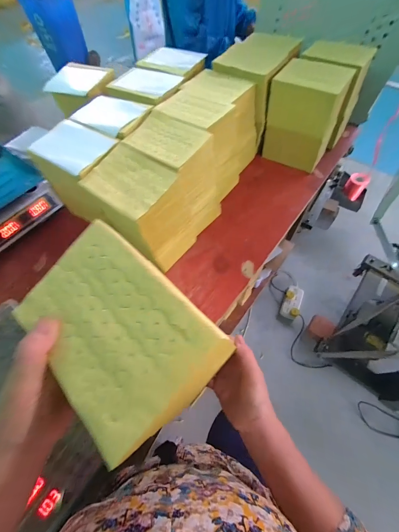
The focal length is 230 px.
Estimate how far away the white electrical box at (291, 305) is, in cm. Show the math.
Endpoints: (296, 286), (287, 319)
True size ≈ 21.1 cm
Size in pixels = √((296 - 287)² + (319 - 286)²) = 34 px
Distance from the camera = focal length × true size / size in pixels = 230 × 21.1 / 34 = 142.7 cm
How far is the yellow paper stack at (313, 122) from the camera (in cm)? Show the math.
Endpoints: (319, 62), (285, 165)
True size ≈ 30.1 cm
Size in pixels = √((319 - 285)² + (165 - 62)²) = 108 px
Distance from the camera = focal length × true size / size in pixels = 230 × 30.1 / 108 = 64.1 cm
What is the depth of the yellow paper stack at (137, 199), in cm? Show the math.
Endpoints: (99, 162), (194, 242)
True size ≈ 27.4 cm
Size in pixels = √((194 - 99)² + (242 - 162)²) = 124 px
Distance from the camera = focal length × true size / size in pixels = 230 × 27.4 / 124 = 50.8 cm
